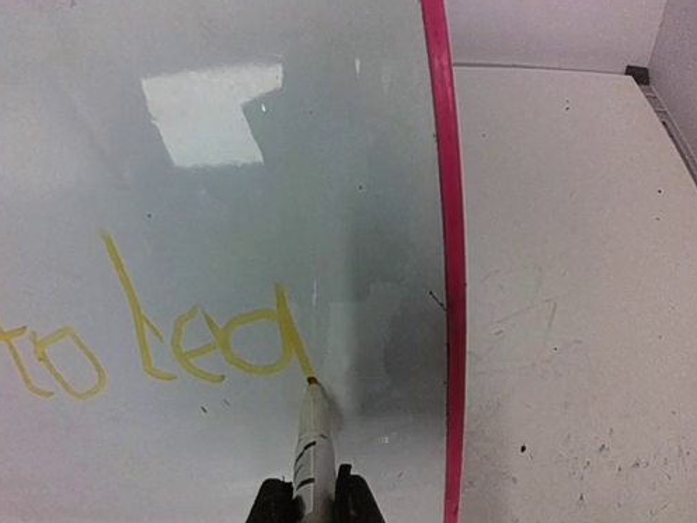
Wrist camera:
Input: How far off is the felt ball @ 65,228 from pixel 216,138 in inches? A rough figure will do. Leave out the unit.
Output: not in the image
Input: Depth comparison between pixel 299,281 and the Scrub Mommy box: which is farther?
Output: not in view
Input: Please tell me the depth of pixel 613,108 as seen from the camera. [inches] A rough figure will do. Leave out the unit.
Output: 17
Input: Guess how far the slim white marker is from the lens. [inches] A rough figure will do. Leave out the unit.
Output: 4
